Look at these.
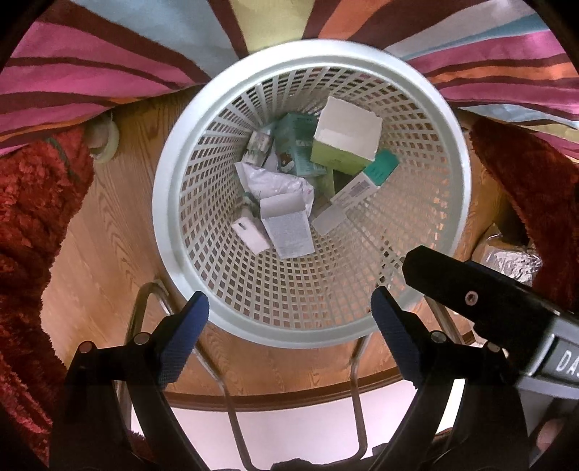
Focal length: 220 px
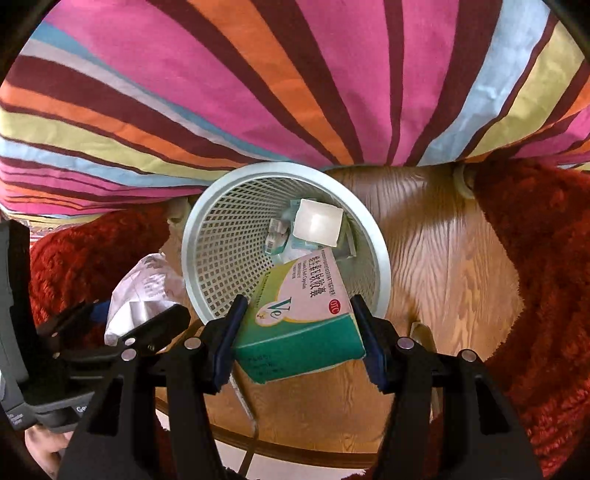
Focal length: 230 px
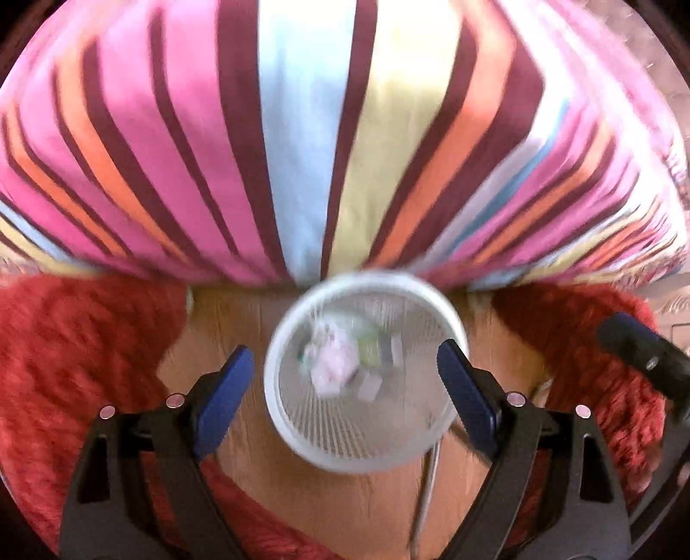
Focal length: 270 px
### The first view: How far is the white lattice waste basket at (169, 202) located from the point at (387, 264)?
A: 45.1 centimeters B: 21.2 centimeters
B

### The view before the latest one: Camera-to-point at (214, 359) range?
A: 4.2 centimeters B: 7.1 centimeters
B

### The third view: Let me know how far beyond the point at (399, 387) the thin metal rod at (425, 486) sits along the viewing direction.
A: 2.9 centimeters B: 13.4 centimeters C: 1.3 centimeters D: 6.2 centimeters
D

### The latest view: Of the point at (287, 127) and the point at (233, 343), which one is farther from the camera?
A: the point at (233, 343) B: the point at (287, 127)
A

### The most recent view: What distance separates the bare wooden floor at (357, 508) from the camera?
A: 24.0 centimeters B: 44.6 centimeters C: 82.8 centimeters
B

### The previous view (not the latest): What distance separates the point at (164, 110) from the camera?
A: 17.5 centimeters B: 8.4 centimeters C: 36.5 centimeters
B

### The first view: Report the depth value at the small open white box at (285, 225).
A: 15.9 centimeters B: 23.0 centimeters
B

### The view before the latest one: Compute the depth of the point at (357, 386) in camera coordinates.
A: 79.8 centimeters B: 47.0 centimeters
B

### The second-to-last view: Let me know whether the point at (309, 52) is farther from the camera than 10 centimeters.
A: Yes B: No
B

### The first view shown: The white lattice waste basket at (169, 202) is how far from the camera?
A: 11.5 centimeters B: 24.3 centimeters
A

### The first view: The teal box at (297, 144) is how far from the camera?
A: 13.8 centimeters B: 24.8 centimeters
B

